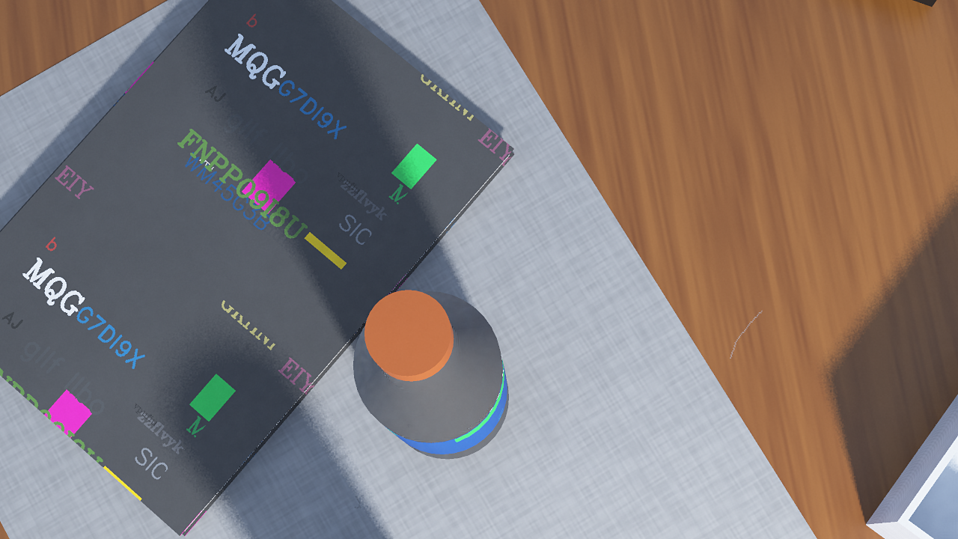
The distance between the camera and the spot at (399, 447) comes out to 30.4 inches.
The distance between the camera and the spot at (320, 13) comes out to 31.5 inches.
The distance between the camera and the spot at (421, 335) comes out to 21.6 inches.
The distance between the camera and the bottle @ (432, 373) comes out to 21.9 inches.
The distance between the camera and the spot at (488, 337) comes out to 24.9 inches.
The distance between the camera and the spot at (467, 177) comes out to 30.8 inches.
